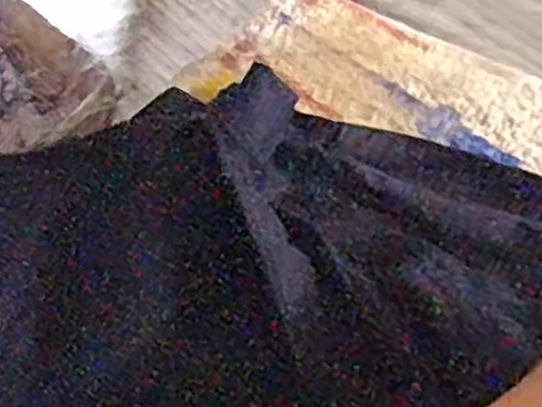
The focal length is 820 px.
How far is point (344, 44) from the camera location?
0.59m

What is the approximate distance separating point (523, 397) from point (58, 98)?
43.7cm

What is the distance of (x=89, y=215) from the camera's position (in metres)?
0.47

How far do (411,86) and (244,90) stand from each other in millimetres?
120

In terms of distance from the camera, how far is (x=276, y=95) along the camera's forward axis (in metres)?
0.50

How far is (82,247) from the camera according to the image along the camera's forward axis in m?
0.46

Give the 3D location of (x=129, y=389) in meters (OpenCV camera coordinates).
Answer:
(-0.076, 0.099, 0.437)

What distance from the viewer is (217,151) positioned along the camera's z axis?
479 millimetres

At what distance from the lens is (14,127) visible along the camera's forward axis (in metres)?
0.65

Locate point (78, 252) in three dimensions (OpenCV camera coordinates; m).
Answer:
(-0.110, 0.028, 0.460)

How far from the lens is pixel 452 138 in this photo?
1.737ft

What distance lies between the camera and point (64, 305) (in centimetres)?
44.8

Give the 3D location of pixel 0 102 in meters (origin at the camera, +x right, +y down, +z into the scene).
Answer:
(-0.227, -0.085, 0.663)

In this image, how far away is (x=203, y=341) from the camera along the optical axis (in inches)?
17.69
